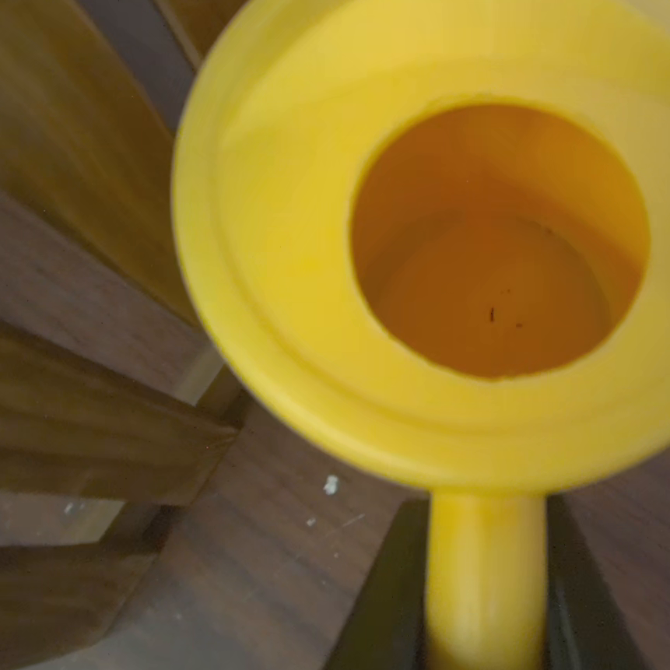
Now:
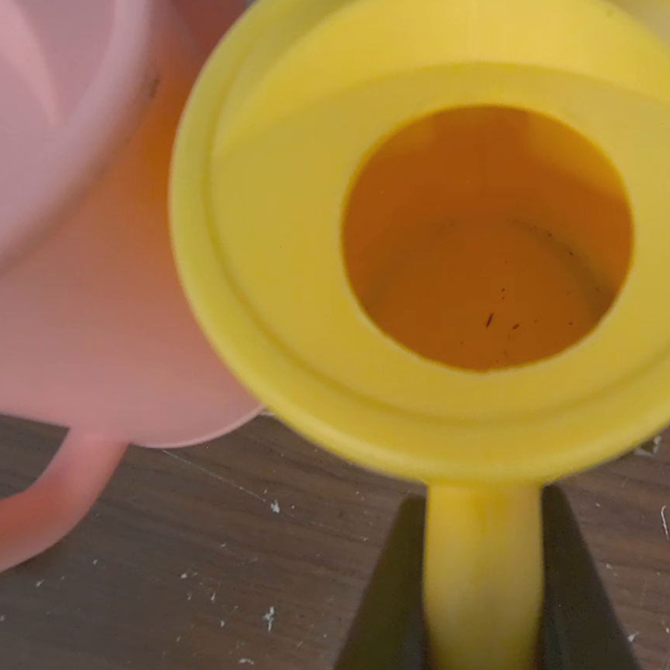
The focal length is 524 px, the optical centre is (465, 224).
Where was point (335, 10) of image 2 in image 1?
moved
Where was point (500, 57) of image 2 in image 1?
moved
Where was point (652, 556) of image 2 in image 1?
out of view
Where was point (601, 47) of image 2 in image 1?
moved
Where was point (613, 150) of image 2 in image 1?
moved
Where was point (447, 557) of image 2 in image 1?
moved
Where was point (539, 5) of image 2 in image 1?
moved
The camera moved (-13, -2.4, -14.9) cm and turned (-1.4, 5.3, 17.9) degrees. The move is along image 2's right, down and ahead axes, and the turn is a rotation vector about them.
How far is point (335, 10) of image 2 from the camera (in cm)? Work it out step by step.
Same point in image 1: it moved, so can't triangulate
Depth by eye: about 8.4 cm
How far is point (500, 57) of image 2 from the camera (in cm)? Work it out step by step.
Same point in image 1: it moved, so can't triangulate
Depth by eye: about 8.9 cm
